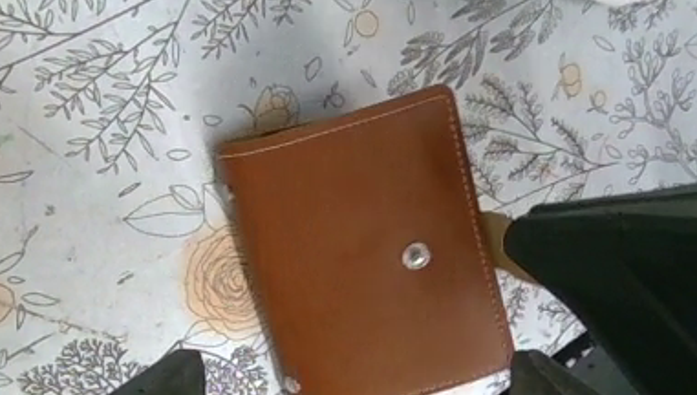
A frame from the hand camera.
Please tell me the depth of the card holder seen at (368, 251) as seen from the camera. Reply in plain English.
Close to 25.9 centimetres.
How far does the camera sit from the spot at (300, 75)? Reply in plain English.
Roughly 27.0 centimetres from the viewpoint.
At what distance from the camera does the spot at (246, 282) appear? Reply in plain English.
The camera is 27.1 centimetres from the spot at (246, 282).
